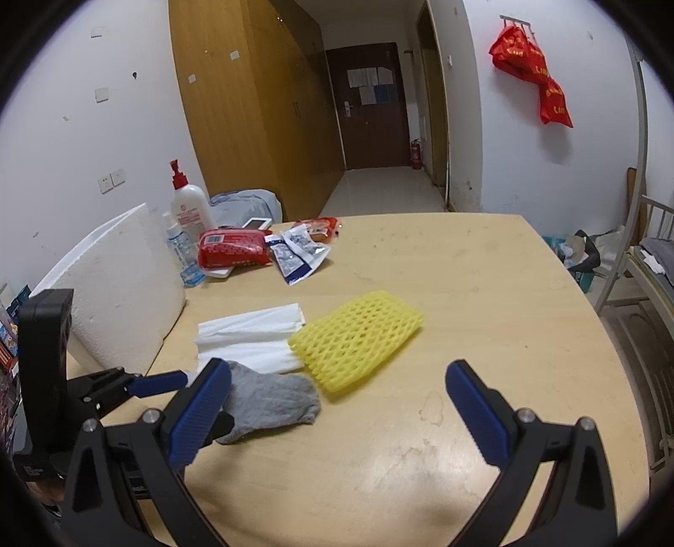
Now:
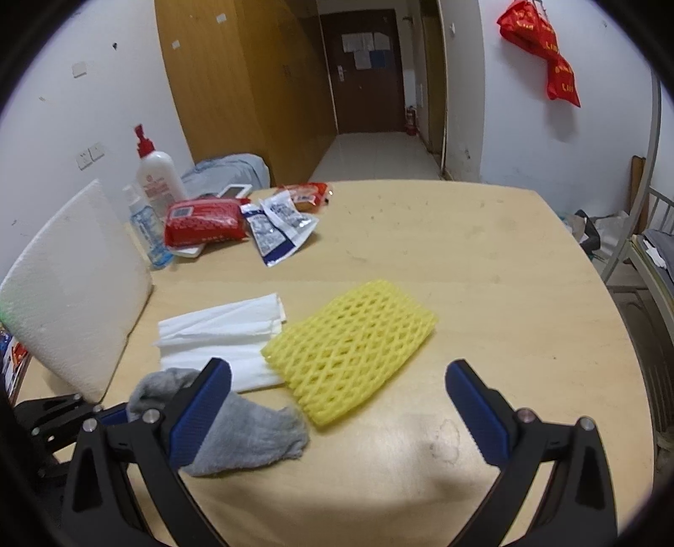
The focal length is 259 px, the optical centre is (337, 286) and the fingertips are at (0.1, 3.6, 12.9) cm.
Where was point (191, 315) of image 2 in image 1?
[227, 319]
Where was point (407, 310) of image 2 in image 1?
[400, 311]
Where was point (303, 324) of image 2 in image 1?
[320, 320]
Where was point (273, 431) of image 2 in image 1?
[294, 392]
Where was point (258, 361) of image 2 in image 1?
[283, 352]
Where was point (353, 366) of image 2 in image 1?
[357, 348]
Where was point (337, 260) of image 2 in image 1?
[346, 279]
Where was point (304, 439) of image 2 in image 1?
[317, 405]
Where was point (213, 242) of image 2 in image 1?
[241, 265]
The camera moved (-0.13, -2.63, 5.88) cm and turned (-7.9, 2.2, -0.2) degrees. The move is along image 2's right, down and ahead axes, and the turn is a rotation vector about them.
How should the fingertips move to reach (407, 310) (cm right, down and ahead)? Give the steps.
Match in image 1: (400, 311)
Lens distortion: small
Without the rotation = (400, 311) rotated by (7.9, -2.2, 0.2) degrees = (389, 275)
Parallax in y = 275 − 310 = -35 px
Pixels from centre = 275 − 286 = -11 px
Depth = (focal length × move down − pixels from centre × move ahead) ÷ parallax = (259 × (-2.63) − (-11) × 5.88) ÷ (-35) = (-681.17 − (-64.68)) ÷ (-35) = -616.49 ÷ (-35) = 17.6 cm
Right of the camera ≈ 4.9 cm
Down from the camera ≈ 1.7 cm
Offset = (right, down, depth) − fingertips = (4.9, 1.7, 17.6) − (0.1, 3.6, 12.9) = (4.8, -1.9, 4.7) cm
Between the fingers? no
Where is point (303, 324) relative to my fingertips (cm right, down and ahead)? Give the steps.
Match in image 1: (320, 320)
Lens distortion: small
Without the rotation = (320, 320) rotated by (7.9, -2.2, 0.2) degrees = (310, 284)
Parallax in y = 284 − 324 = -40 px
Pixels from centre = 284 − 286 = -2 px
Depth = (focal length × move down − pixels from centre × move ahead) ÷ parallax = (259 × (-2.63) − (-2) × 5.88) ÷ (-40) = (-681.17 − (-11.76)) ÷ (-40) = -669.41 ÷ (-40) = 16.7 cm
Right of the camera = (x − centre x) × depth ÷ focal length = (303 − 337) × 16.7 ÷ 259 = -2.2 cm
Down from the camera = (y − centre y) × depth ÷ focal length = (324 − 286) × 16.7 ÷ 259 = 2.5 cm
Offset = (right, down, depth) − fingertips = (-2.2, 2.5, 16.7) − (0.1, 3.6, 12.9) = (-2.3, -1.1, 3.8) cm
Between the fingers? no
